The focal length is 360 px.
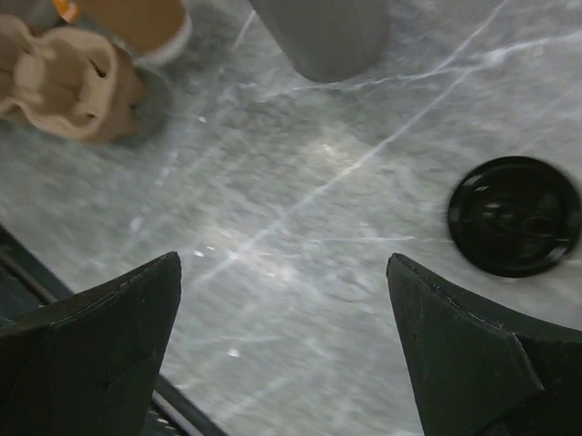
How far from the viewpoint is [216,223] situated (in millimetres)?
371

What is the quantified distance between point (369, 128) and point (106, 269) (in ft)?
1.081

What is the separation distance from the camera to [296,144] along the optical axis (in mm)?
350

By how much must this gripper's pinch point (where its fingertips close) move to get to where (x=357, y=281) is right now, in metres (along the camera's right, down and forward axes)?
(0.060, 0.041, 0.177)

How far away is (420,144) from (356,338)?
183 millimetres

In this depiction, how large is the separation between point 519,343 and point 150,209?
39.1 cm

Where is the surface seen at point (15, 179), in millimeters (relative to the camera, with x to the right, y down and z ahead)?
(-366, -48, 460)

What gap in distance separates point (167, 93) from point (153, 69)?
0.119ft

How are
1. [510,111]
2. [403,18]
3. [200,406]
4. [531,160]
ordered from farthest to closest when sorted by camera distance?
1. [200,406]
2. [403,18]
3. [510,111]
4. [531,160]

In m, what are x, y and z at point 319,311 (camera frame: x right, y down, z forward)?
(0.021, 0.089, 0.335)

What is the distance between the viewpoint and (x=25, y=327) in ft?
0.234

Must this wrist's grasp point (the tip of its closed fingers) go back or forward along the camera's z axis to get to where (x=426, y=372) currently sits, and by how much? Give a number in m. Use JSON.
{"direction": "back", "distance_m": 0.043}

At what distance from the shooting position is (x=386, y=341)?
12.48 inches

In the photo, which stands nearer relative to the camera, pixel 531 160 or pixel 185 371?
pixel 531 160

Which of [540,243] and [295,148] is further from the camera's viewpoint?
[295,148]

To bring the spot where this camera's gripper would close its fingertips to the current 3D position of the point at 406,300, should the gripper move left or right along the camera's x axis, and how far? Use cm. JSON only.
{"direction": "right", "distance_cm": 4.4}

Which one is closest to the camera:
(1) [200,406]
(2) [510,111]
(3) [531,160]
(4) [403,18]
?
(3) [531,160]

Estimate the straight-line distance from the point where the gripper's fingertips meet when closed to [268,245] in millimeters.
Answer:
205

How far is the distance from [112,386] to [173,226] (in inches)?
12.07

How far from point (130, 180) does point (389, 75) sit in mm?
299

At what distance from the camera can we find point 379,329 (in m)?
0.319

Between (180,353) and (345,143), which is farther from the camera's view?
(180,353)

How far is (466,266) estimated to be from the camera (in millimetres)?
301

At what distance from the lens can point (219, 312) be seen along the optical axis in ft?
1.199

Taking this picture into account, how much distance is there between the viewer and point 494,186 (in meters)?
0.275

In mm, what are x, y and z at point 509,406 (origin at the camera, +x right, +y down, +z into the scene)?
(39, 35, 65)

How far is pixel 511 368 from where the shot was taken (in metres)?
0.063
